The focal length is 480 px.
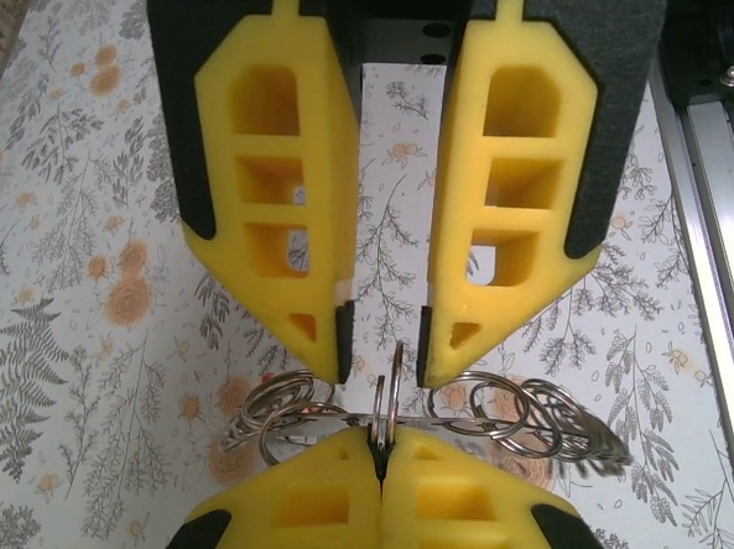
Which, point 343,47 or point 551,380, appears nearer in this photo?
point 343,47

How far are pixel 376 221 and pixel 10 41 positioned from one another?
605 mm

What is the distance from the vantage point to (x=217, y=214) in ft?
0.26

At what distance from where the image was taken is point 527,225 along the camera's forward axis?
7.5cm

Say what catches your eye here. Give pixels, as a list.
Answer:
- keyring (394,382)

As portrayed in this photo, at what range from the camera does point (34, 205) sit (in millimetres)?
500

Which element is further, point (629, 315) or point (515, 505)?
point (629, 315)

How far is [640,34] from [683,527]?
0.951ft

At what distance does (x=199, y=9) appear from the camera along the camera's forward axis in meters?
0.07

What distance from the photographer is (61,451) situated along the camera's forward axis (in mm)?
383

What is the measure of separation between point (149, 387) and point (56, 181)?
0.886ft

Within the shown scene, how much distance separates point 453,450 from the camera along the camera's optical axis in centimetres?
8.0

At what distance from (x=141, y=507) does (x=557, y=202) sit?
1.249 feet

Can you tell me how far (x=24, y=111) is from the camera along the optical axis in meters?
0.56

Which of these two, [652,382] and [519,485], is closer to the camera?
[519,485]

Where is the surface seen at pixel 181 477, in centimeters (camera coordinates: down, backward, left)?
(14.8, -34.7, 13.5)

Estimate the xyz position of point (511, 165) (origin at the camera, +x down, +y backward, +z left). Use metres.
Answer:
(-0.017, -0.075, -0.023)

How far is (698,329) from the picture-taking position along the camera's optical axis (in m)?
0.29
